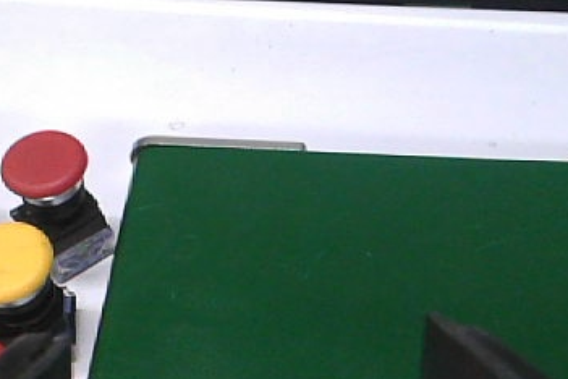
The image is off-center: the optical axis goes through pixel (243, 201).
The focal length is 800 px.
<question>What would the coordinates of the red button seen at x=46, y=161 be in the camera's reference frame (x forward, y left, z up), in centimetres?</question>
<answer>[35.5, 8.8, 1.8]</answer>
